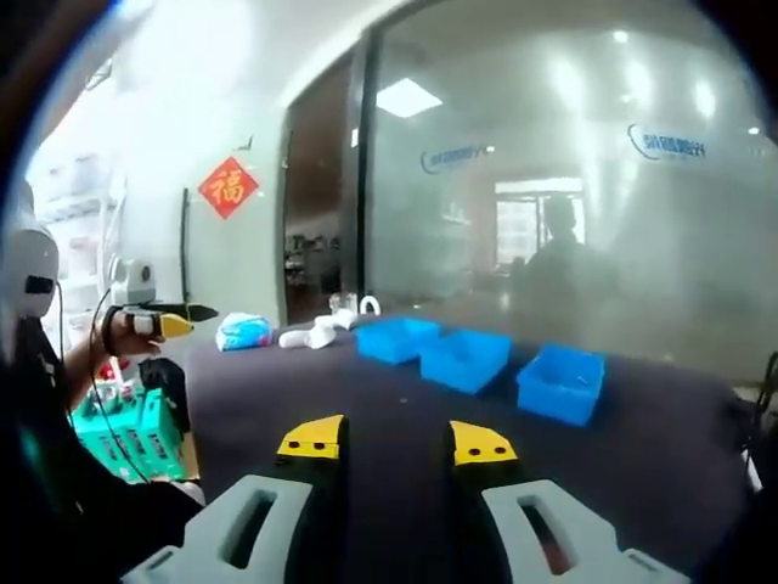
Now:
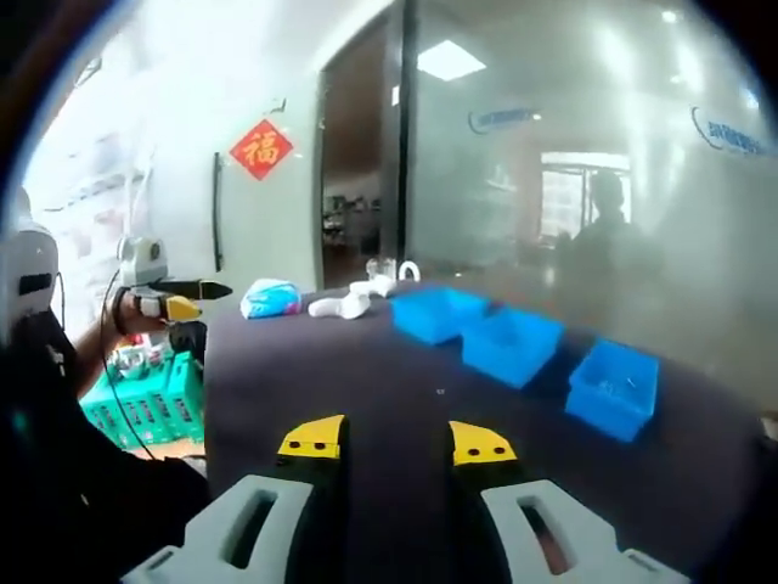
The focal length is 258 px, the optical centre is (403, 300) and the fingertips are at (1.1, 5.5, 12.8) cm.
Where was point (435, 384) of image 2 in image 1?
[399, 395]
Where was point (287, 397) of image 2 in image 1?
[268, 416]
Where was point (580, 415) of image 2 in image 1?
[532, 409]
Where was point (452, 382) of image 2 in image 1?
[414, 393]
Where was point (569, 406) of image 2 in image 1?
[521, 403]
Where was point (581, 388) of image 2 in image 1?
[530, 386]
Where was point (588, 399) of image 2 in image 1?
[539, 394]
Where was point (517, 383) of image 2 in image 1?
[471, 389]
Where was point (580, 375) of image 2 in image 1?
[528, 374]
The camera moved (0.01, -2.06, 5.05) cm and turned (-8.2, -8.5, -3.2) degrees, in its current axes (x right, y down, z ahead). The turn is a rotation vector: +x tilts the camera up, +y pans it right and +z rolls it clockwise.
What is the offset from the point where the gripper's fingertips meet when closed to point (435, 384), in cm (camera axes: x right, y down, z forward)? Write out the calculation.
In image 1: (399, 395)
Lens distortion: too large to triangulate
Depth ≈ 33.0 cm
Right of the camera ≈ 4.3 cm
Down from the camera ≈ 11.2 cm
From the fingertips = (right, down, depth) - fingertips = (4.3, 11.2, 33.0) - (1.1, 5.5, 12.8) = (3.2, 5.7, 20.2) cm
Between the fingers? no
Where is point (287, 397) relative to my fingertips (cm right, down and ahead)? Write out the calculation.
In image 1: (268, 416)
Lens distortion: too large to triangulate
Depth ≈ 28.5 cm
Right of the camera ≈ -14.6 cm
Down from the camera ≈ 12.2 cm
From the fingertips = (right, down, depth) - fingertips = (-14.6, 12.2, 28.5) - (1.1, 5.5, 12.8) = (-15.7, 6.7, 15.7) cm
Between the fingers? no
